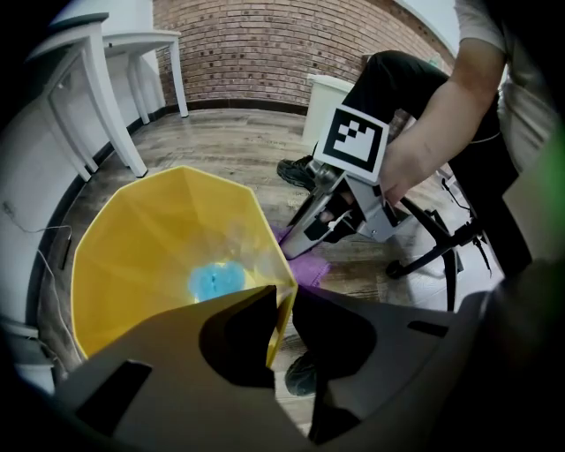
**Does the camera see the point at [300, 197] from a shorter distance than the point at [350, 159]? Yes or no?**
no

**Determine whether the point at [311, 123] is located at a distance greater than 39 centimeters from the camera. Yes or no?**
yes

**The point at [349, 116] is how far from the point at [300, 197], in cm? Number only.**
42.1

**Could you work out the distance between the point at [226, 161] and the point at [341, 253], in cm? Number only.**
62.5

